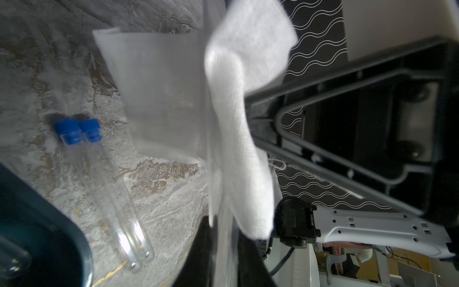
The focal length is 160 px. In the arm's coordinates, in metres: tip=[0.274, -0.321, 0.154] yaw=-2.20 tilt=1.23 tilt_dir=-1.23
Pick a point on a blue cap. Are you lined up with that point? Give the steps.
Blue cap: at (90, 127)
Going straight down, the gripper lands at: (108, 221)
Error right in the image ~ -0.044 m
Error up in the image ~ 0.078 m
Image right, in the arm's axes = (cos(yaw), sin(yaw)) = (cos(-2.20), sin(-2.20)) = (-0.589, -0.808)
Image up, in the arm's axes = (-sin(yaw), cos(yaw)) = (0.808, -0.589)
Move = error right * image right + error up * image up = -0.044 * (-0.589, -0.808) + 0.078 * (0.808, -0.589) = (0.089, -0.010) m
New position = tip + move = (0.274, -0.321) + (0.089, -0.010) = (0.363, -0.331) m
Length of the move = sqrt(0.089**2 + (-0.010)**2) = 0.090 m
Lined up (within 0.02 m)? 0.090 >= 0.02, so no
